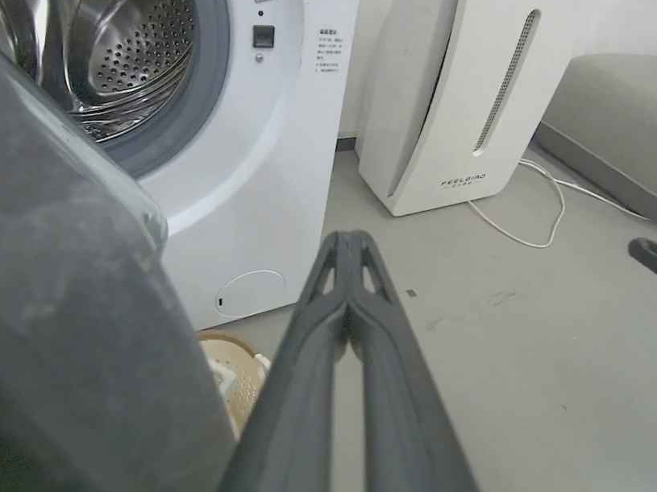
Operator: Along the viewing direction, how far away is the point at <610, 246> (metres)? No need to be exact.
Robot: 0.99
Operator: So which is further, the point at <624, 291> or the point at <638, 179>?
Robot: point at <638, 179>
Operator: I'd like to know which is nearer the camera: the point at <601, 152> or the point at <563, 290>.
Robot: point at <563, 290>
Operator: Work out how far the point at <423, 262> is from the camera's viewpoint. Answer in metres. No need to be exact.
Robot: 0.88
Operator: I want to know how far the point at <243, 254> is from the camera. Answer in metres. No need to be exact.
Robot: 0.58
